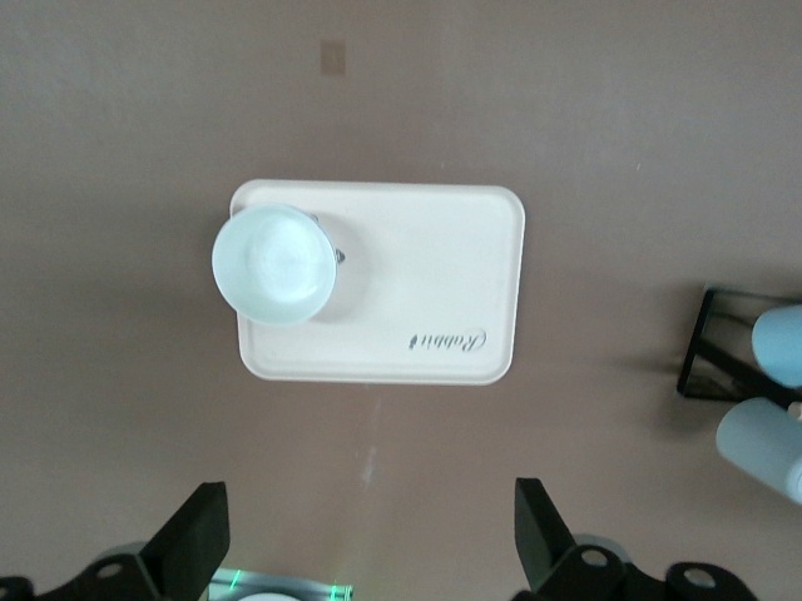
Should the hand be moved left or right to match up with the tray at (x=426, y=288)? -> right
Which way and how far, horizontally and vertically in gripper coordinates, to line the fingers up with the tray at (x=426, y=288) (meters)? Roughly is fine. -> right by 0.03, up by 0.05
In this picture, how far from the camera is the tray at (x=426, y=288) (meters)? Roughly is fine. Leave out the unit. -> 0.53
